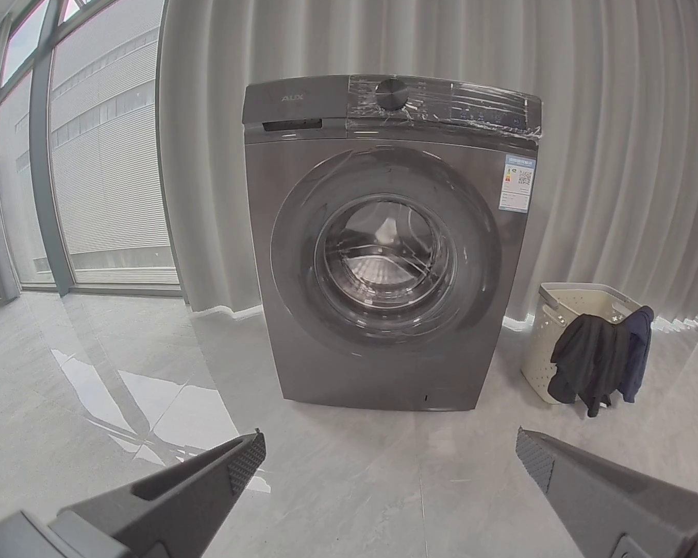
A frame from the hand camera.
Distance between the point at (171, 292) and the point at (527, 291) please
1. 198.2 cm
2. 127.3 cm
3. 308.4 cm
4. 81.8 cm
1
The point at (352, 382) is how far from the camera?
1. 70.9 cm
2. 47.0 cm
1
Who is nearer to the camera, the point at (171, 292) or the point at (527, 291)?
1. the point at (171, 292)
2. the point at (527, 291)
2
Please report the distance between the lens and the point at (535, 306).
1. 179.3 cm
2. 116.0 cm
2
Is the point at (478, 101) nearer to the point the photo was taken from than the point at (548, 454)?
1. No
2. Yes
1
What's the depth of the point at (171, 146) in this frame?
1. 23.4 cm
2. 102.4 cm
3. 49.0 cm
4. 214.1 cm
2
